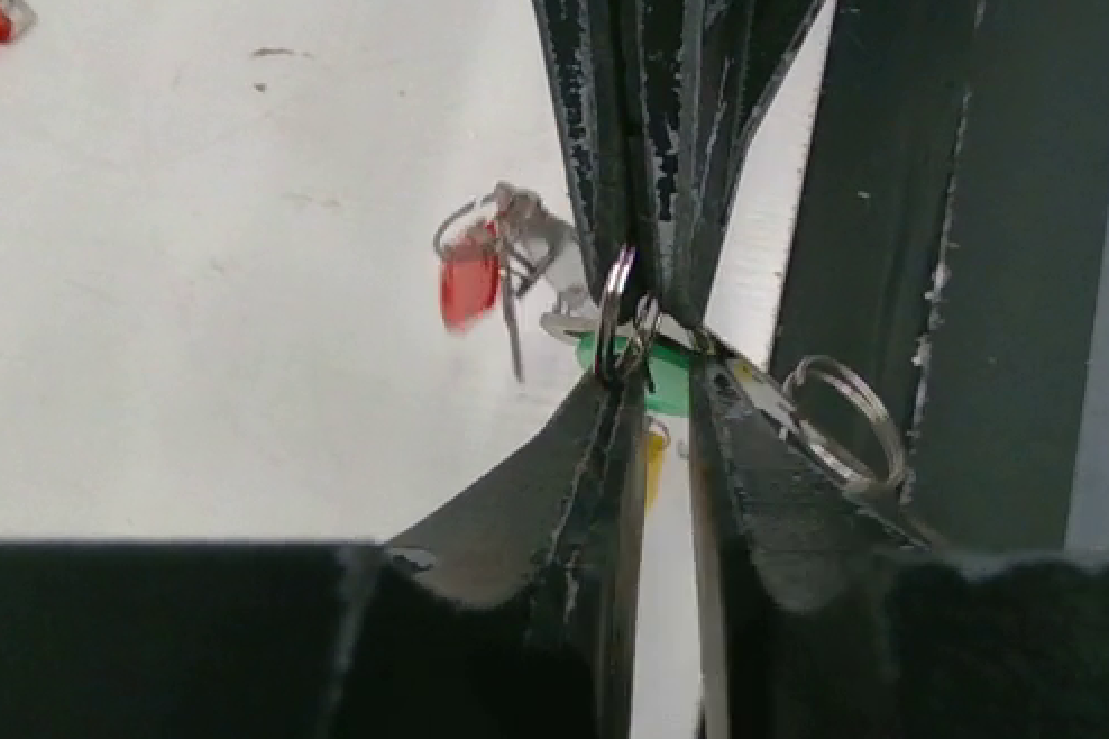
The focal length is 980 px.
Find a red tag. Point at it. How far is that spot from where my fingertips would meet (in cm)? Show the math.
Where the fingertips would meet: at (665, 379), depth: about 14.9 cm
Red tag: at (474, 268), depth: about 39.4 cm
Ahead = object depth - fingertip depth = 39.4 - 14.9 = 24.5 cm
Right of the fingertips: about -7.9 cm
Down from the fingertips: about -1.4 cm
Straight-line distance = sqrt(ahead^2 + right^2 + down^2) = sqrt(24.5^2 + (-7.9)^2 + (-1.4)^2) = 25.8 cm
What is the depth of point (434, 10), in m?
0.421
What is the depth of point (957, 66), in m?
0.423
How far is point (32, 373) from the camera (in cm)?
38.4
